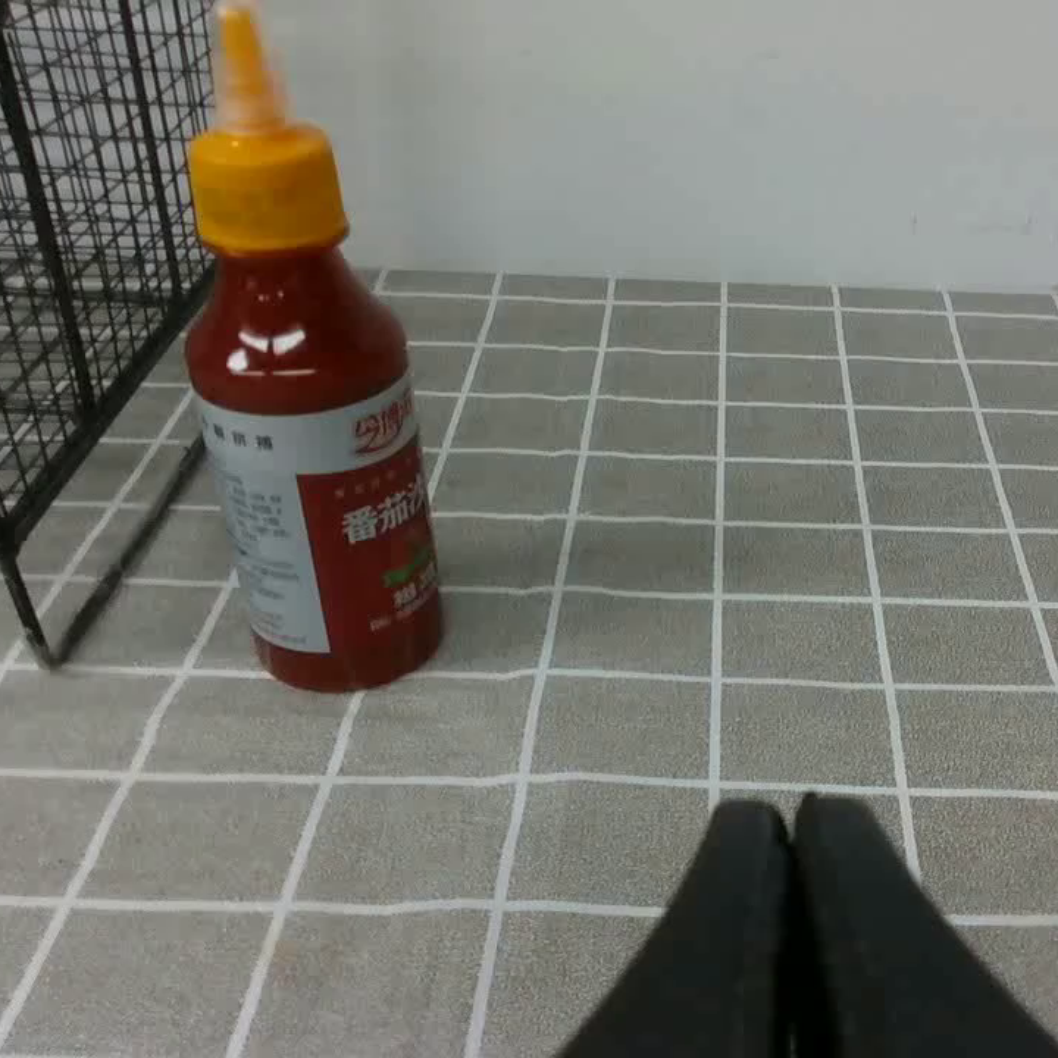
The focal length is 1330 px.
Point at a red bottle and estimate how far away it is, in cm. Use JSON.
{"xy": [315, 472], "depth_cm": 33.1}
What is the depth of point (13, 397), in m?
0.487
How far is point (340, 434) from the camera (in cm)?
32.9
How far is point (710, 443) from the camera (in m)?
0.505
